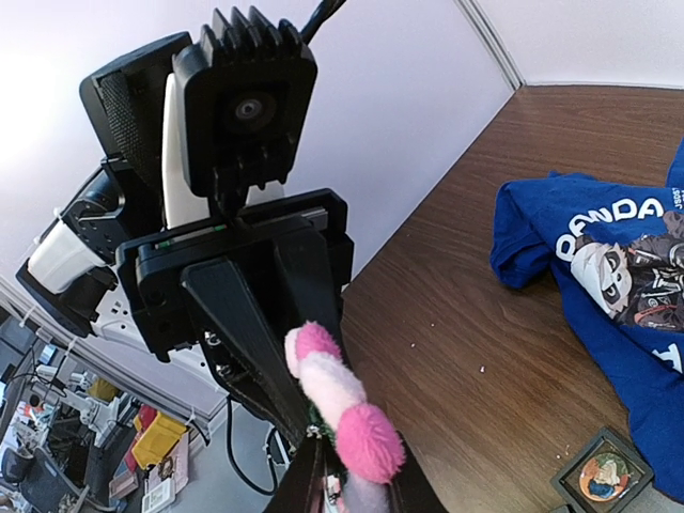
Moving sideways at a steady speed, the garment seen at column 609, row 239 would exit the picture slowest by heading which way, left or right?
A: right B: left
B
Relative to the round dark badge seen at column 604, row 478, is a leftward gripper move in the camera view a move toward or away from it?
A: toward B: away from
B
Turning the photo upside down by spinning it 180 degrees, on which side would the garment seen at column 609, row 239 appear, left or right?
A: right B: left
B
